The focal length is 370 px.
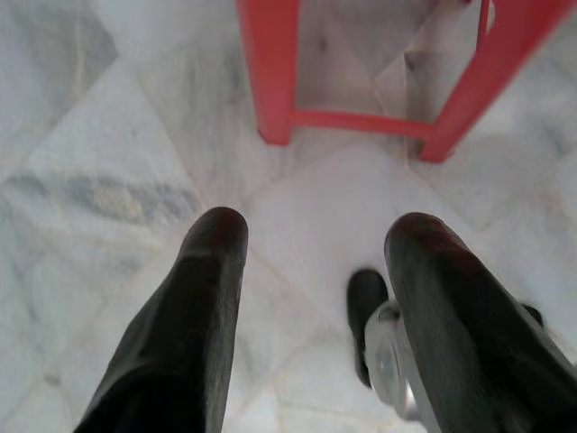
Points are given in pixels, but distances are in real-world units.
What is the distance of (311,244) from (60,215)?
478 millimetres

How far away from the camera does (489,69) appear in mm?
360

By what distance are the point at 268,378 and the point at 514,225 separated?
50.1 centimetres

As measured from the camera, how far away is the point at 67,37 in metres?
0.721

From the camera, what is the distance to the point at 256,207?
25.74 inches

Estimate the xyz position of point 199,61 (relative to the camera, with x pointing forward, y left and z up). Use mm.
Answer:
(687, 171, 292)

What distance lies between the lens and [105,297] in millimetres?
668

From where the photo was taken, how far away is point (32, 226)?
0.695m

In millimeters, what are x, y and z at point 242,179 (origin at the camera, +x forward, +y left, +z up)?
(661, 86, 67)

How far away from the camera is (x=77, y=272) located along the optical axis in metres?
0.677

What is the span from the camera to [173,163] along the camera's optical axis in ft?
2.212

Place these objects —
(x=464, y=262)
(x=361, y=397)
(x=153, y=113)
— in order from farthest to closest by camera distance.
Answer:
1. (x=153, y=113)
2. (x=361, y=397)
3. (x=464, y=262)

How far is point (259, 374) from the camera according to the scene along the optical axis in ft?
2.076

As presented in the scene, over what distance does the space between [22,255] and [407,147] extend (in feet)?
2.449

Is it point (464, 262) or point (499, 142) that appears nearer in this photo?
point (464, 262)

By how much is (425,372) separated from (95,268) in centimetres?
71.4

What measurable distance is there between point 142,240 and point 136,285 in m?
0.083

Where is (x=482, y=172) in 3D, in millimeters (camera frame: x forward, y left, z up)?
(634, -337, 76)

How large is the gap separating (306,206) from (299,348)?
24.7 cm

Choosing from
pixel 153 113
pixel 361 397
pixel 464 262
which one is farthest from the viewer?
pixel 153 113

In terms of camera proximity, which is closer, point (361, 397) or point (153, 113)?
point (361, 397)

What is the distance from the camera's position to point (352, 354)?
621mm

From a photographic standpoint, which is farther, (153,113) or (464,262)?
(153,113)
